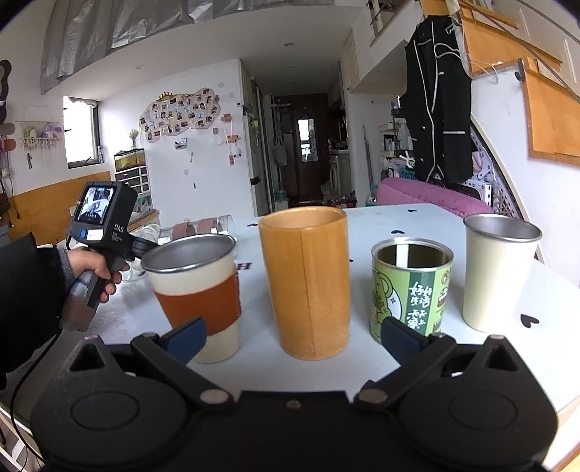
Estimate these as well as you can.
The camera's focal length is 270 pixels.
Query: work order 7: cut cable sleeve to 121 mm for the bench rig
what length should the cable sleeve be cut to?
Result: the cable sleeve should be cut to 121 mm.
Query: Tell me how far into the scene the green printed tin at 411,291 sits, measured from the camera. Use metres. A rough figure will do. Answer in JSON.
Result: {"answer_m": 0.2}
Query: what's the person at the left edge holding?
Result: it's a black hand-held device with a small screen on top.
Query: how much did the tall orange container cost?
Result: can't tell from the photo
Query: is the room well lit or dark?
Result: it's well lit, with bright white walls and light coming in from a window.
